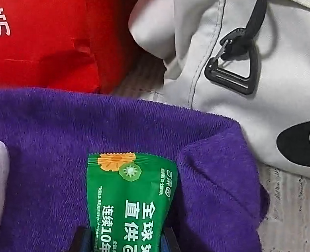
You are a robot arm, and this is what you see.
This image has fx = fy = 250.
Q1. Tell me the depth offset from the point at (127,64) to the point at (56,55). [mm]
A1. -60 mm

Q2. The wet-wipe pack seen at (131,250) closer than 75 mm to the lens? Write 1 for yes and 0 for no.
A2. 0

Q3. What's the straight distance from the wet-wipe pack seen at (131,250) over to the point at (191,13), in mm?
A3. 143 mm

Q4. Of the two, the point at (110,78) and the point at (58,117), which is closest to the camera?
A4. the point at (58,117)

